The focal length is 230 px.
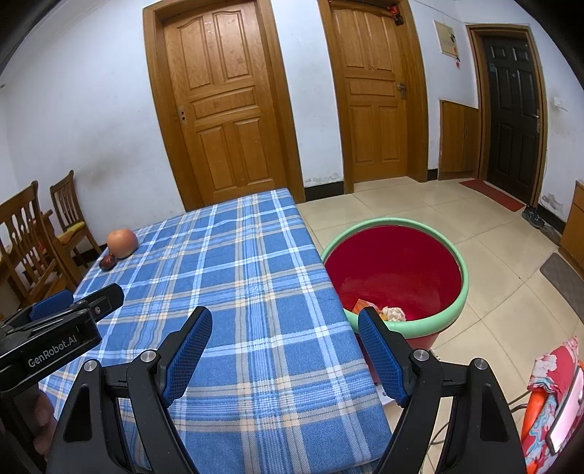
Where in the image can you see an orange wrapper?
(361, 306)

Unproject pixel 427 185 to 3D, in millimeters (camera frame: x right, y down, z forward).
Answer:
(1371, -631, 1839)

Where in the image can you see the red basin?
[398,270]

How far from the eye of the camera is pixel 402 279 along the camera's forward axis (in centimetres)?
42.4

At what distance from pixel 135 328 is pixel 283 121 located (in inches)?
62.53

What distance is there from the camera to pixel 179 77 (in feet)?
4.086

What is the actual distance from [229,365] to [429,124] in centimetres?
236.6

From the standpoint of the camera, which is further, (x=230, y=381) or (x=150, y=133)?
(x=150, y=133)

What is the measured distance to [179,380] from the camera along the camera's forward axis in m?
0.071

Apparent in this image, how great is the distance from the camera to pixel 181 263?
361 millimetres

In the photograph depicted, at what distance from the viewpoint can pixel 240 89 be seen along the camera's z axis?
4.650ft

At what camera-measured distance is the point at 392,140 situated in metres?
1.849

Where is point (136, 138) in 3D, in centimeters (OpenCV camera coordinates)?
(-112.1, -83.3, 125.1)

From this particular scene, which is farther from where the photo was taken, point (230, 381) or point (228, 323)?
point (228, 323)

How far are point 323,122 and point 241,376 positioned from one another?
171.7 centimetres

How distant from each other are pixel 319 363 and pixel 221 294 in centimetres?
15.8

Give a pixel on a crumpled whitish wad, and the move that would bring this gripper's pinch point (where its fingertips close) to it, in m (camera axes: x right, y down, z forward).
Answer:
[393,313], offset (0.238, 0.106, 0.324)

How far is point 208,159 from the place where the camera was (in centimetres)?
169.7

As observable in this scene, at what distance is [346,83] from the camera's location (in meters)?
1.489

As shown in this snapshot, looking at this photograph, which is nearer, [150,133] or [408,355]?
[408,355]
